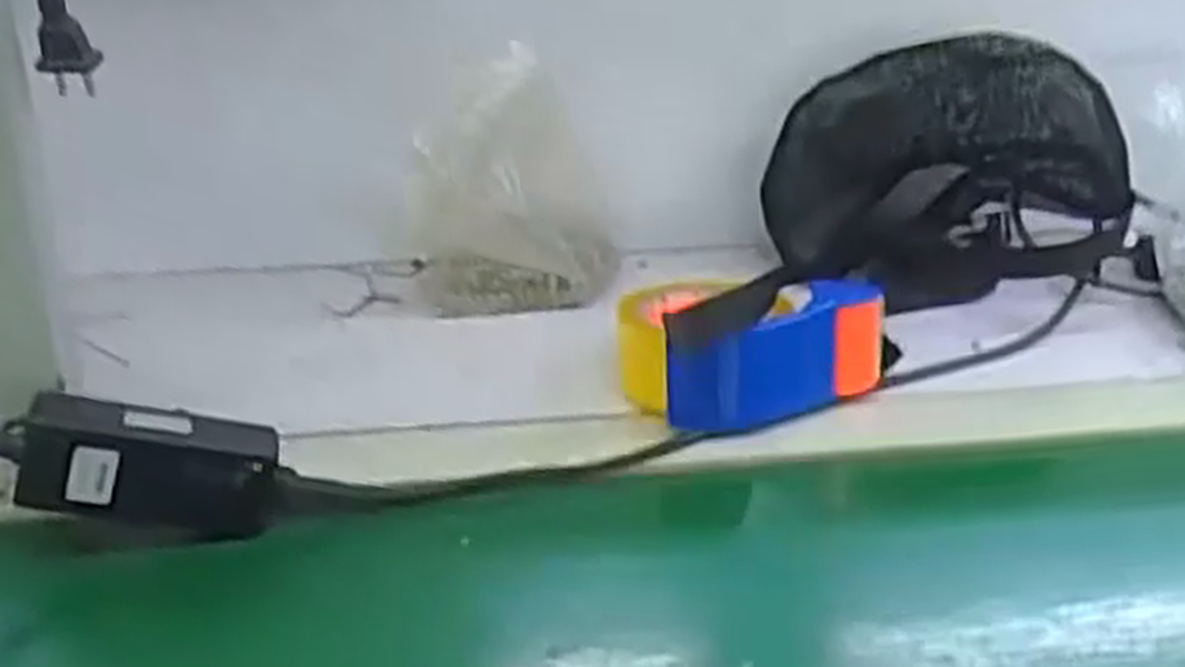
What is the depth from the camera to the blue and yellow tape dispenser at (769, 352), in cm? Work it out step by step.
Edges: (618, 355), (881, 355)
Real size across the line of sight ≈ 15.9 cm
Size in pixels = 881 − 618 = 263 px
Focal length ≈ 1210 px
Distance = focal length × real size ÷ size in pixels = 1210 × 15.9 ÷ 263 = 73.2 cm
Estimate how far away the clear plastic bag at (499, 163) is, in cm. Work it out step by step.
Edges: (511, 41), (511, 312)
Real size across the line of sight ≈ 18.7 cm
Size in pixels = 312 − 41 = 271 px
Distance = focal length × real size ÷ size in pixels = 1210 × 18.7 ÷ 271 = 83.5 cm
